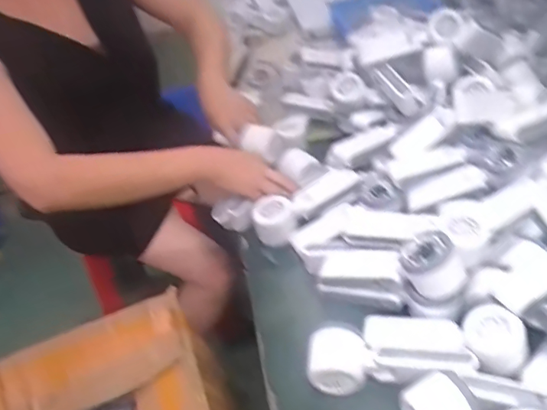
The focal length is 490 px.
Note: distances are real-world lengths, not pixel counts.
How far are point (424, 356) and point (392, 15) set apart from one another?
685mm

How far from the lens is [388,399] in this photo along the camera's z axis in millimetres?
486

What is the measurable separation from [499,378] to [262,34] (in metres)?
0.93

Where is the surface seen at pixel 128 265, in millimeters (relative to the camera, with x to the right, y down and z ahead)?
(-449, 186, 1545)

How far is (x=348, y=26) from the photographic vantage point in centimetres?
108.0

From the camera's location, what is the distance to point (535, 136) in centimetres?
59.9

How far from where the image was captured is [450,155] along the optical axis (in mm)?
648

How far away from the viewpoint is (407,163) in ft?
2.20

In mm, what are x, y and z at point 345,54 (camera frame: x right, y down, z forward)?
(121, -253, 816)

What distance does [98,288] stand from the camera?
5.402 ft

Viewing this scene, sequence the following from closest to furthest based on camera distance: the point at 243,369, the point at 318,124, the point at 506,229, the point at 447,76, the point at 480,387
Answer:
1. the point at 480,387
2. the point at 506,229
3. the point at 447,76
4. the point at 318,124
5. the point at 243,369

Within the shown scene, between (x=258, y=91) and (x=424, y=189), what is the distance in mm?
328

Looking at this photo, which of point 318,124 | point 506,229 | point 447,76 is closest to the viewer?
point 506,229

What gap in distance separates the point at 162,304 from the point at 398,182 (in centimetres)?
48.6

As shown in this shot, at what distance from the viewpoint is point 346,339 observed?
50.0 cm

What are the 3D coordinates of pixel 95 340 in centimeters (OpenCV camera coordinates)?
(-32.8, 25.1, 92.4)

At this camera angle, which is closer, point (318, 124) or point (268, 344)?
point (268, 344)

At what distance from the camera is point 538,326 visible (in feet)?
1.62

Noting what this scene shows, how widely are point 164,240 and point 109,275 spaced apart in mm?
761

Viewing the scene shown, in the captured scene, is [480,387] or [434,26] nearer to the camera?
[480,387]

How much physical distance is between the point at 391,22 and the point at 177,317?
68.2 cm

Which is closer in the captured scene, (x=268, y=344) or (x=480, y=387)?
(x=480, y=387)

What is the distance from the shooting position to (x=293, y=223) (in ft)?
2.19
